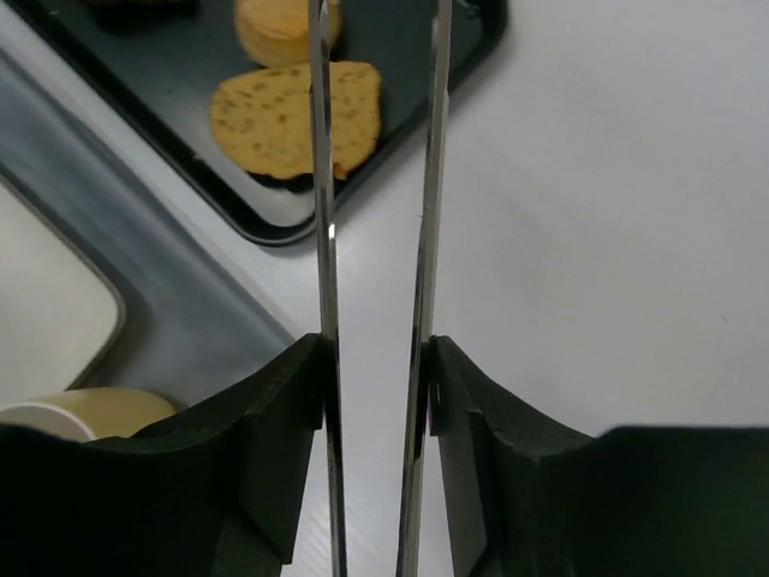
Q: With image x growing to the right, if the target is the yellow mug located at (81, 415) and the gripper is at the bread located at (260, 108), is the error (target x minus gripper x) negative or positive?
A: negative
Q: With pixel columns counted from the left edge, is the black tray located at (156, 60)'s column minus the centre column negative or positive?
A: negative
